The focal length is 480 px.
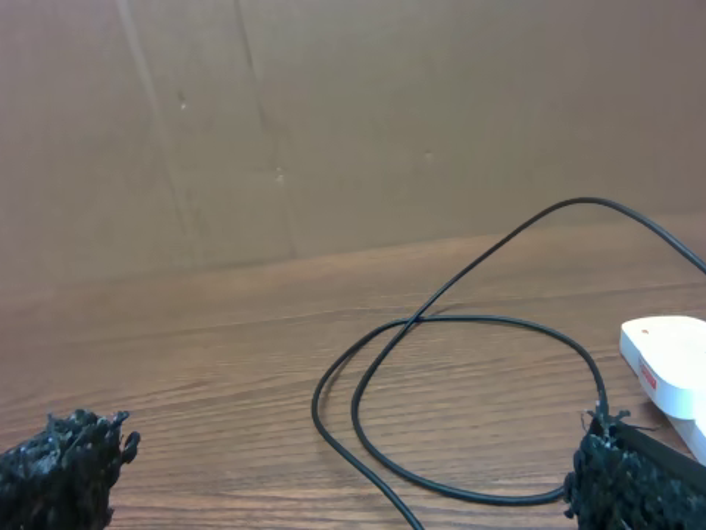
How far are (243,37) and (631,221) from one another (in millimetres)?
516

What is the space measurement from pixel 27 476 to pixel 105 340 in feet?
1.773

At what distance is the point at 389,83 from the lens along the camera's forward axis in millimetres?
561

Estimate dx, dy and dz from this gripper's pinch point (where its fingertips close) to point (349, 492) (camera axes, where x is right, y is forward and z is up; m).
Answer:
(-0.002, 0.213, -0.112)

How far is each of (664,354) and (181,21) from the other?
23.03 inches

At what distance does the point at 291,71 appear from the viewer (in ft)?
1.860

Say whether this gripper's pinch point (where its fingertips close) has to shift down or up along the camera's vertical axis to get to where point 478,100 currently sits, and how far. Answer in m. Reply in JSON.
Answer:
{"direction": "up", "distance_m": 0.227}

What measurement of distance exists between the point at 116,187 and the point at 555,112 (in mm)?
573

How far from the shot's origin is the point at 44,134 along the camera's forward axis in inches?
24.88

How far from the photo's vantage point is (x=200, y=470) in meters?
0.347

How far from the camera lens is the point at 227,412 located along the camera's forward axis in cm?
39.9

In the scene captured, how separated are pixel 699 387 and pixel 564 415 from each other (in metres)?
0.087

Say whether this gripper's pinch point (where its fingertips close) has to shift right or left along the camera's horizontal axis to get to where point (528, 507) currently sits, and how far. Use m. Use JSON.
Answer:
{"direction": "right", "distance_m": 0.103}

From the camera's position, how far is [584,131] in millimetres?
559

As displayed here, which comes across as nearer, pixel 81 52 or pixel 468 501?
pixel 468 501

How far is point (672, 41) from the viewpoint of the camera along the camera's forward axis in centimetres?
51.0

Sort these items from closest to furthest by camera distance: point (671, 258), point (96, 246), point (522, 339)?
point (522, 339) → point (671, 258) → point (96, 246)

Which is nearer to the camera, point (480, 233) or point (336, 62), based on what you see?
point (336, 62)

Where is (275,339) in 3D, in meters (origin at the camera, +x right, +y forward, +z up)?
(-0.078, 0.487, -0.076)

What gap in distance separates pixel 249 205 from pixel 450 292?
0.299 m

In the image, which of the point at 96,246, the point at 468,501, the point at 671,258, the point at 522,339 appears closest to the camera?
the point at 468,501

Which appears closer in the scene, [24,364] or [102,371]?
[102,371]

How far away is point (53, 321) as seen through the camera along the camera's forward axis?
2.042 ft

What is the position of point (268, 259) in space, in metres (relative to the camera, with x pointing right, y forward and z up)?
(-0.119, 0.673, 0.007)

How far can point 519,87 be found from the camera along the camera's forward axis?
54.6 cm

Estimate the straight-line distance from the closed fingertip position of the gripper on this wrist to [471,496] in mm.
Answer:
231

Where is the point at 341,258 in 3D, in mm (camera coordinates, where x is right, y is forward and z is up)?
(-15, 634, 9)
